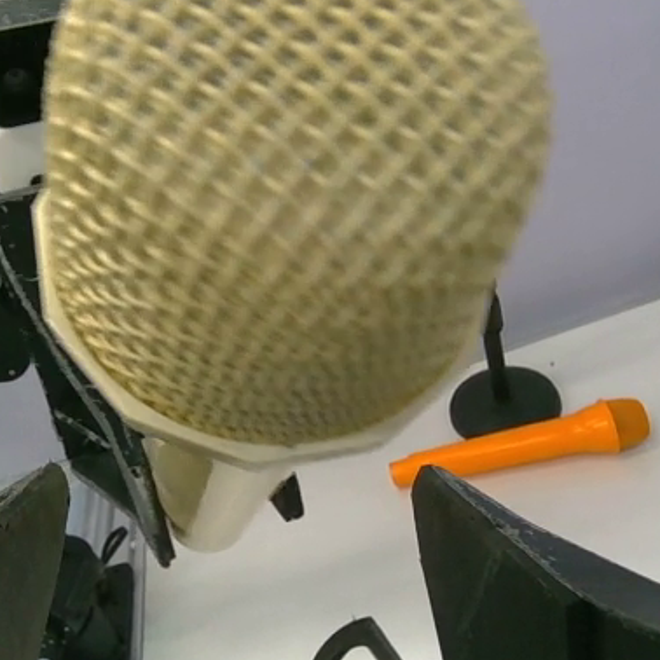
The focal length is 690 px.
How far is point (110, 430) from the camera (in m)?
0.20
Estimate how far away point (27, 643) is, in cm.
11.7
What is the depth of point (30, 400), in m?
0.84
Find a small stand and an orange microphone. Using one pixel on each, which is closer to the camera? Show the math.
Small stand: pixel (498, 398), depth ≈ 70.2 cm
Orange microphone: pixel (606, 426), depth ≈ 60.3 cm
Comparison: 60.3 < 70.2
Closer to the camera: orange microphone
